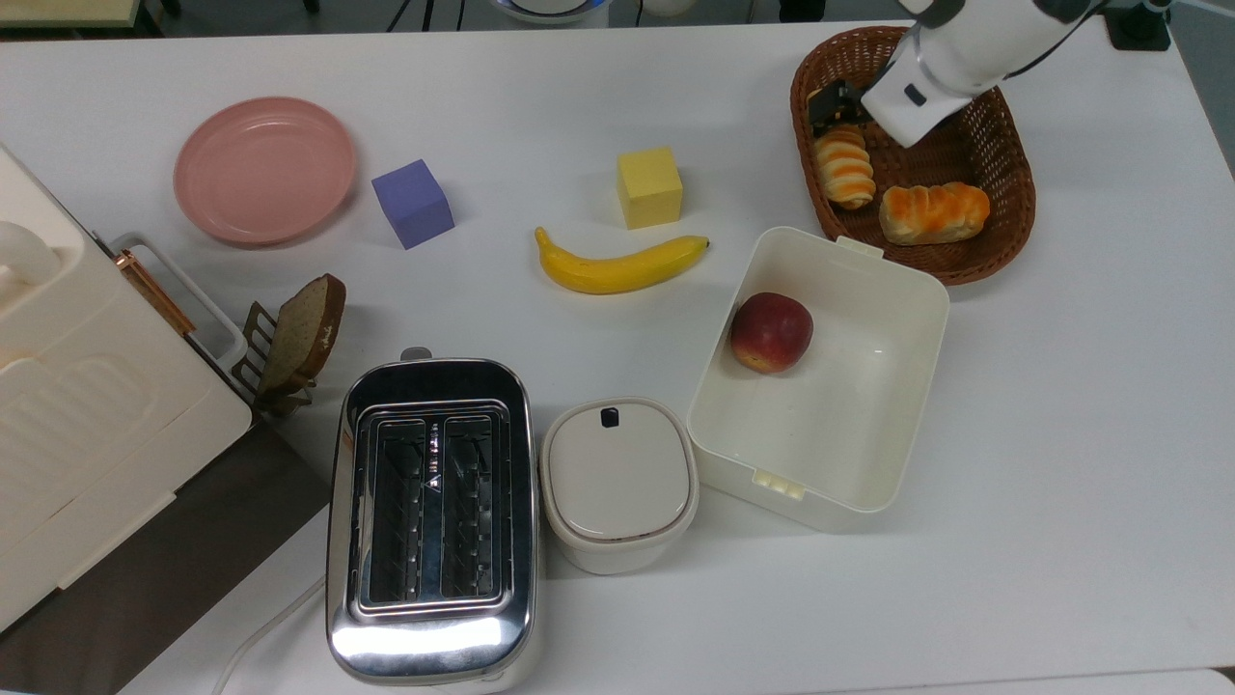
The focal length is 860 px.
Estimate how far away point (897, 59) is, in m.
0.77
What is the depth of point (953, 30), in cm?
70.3
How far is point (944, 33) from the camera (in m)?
0.72
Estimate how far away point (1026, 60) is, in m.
0.68
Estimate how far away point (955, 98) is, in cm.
76.2
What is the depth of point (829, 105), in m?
0.87
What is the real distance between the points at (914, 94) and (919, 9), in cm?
8.0
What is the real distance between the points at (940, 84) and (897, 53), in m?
0.05
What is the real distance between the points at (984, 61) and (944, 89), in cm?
5.9
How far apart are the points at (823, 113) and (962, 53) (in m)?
0.19
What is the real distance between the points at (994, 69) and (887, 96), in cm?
9.1
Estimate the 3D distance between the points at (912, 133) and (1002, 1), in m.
0.14
